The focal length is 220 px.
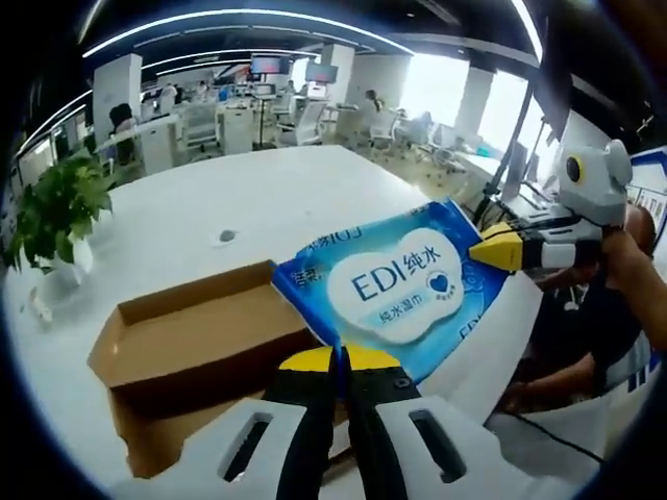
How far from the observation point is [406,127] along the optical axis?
12.112ft

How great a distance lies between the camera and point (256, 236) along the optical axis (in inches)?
18.34

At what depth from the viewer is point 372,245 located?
153 millimetres

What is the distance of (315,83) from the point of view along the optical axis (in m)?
2.868

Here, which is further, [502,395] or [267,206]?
[267,206]

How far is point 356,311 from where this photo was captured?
12.7 cm

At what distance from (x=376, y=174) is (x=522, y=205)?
2.200 ft

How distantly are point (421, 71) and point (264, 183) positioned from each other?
5459 mm

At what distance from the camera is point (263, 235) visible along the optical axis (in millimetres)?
472

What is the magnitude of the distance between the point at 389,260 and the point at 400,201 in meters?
0.601

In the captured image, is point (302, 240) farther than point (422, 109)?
No

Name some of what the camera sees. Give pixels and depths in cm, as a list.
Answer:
- open cardboard shoe box (198, 339): 21.5 cm

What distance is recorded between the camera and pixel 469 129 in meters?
3.542

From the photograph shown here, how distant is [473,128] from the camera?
136.65 inches

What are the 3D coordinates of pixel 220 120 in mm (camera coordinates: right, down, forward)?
(-1572, -1659, 2181)

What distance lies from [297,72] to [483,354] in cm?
611.5

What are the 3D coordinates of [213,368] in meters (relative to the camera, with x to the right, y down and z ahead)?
(-0.140, 0.131, 0.183)
